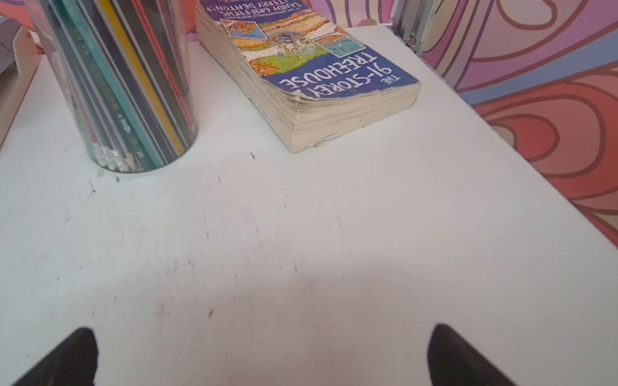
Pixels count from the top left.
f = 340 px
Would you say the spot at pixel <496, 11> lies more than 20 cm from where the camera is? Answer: Yes.
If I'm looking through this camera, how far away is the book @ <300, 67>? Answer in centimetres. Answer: 27.5
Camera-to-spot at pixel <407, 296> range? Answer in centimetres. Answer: 19.8
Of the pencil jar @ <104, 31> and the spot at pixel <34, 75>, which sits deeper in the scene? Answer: spot at pixel <34, 75>
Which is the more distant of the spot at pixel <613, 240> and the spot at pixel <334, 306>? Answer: spot at pixel <613, 240>
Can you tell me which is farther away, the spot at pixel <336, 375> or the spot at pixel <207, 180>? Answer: spot at pixel <207, 180>
